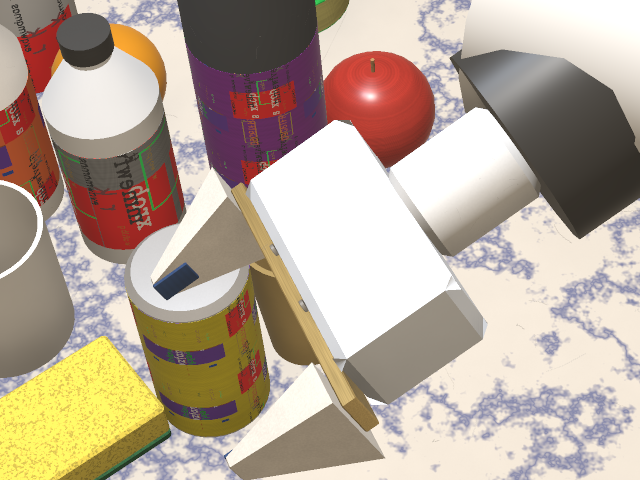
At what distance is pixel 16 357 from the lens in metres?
0.892

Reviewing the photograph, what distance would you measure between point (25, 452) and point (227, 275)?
159 mm

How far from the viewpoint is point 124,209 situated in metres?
0.911

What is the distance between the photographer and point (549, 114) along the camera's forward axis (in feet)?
1.713

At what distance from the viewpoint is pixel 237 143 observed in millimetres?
886

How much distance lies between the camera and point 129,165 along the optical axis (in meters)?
0.884

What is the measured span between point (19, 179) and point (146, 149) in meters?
0.103

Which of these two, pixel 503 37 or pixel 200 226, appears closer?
pixel 503 37

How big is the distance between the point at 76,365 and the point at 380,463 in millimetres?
183

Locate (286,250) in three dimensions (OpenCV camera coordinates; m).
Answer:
(-0.013, 0.004, 0.569)

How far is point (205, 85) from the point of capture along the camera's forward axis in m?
0.860

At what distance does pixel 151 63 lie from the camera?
3.232 ft

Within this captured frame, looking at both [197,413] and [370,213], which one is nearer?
[370,213]

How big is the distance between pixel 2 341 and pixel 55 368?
0.036m

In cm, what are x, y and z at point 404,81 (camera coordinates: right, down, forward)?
(5.2, -9.8, 94.2)

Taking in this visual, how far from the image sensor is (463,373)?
884 mm

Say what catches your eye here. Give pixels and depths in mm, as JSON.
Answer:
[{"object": "bottle", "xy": [111, 140], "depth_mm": 864}]

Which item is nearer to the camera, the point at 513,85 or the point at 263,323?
the point at 513,85
